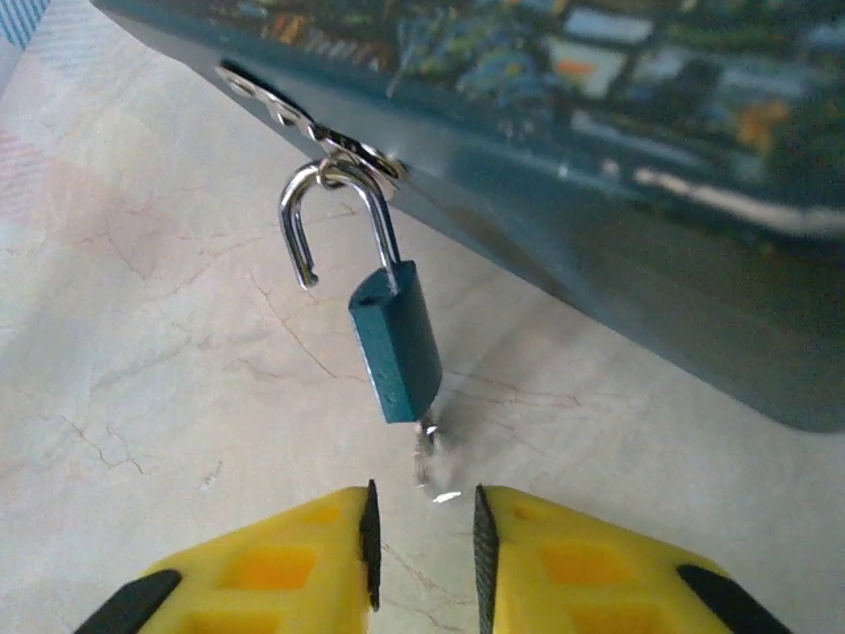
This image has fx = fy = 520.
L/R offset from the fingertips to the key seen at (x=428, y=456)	0.001 m to the right
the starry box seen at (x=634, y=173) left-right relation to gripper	right
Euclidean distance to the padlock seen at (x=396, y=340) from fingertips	0.032 m
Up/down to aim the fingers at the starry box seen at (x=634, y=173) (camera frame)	up
